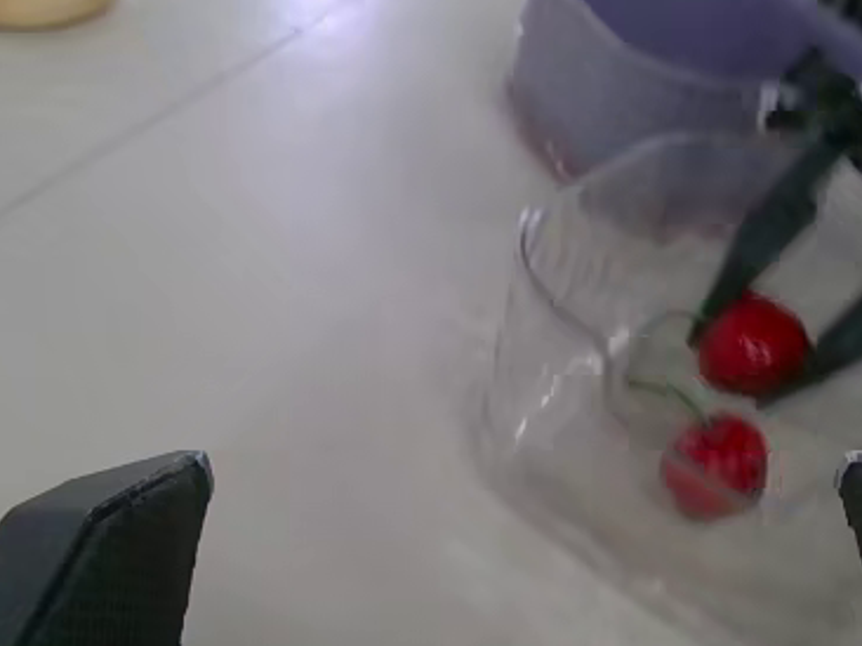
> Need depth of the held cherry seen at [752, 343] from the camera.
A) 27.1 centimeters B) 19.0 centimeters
A)
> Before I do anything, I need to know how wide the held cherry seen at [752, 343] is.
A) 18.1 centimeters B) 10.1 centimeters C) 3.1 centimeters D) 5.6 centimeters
C)
